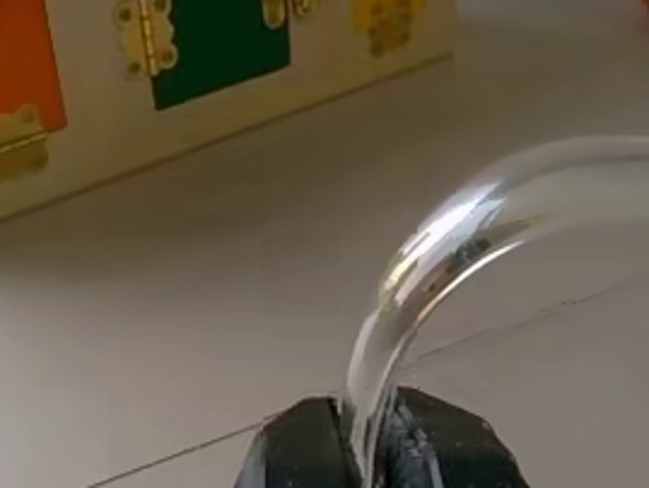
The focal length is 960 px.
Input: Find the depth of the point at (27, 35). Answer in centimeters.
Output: around 32.8 cm
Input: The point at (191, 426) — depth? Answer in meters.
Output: around 0.227 m
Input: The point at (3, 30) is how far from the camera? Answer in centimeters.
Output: around 32.1 cm
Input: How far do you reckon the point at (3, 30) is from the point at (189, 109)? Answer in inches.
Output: around 3.4 in
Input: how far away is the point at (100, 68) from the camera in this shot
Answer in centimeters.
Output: around 35.1 cm
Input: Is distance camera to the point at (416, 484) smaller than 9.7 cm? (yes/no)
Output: yes
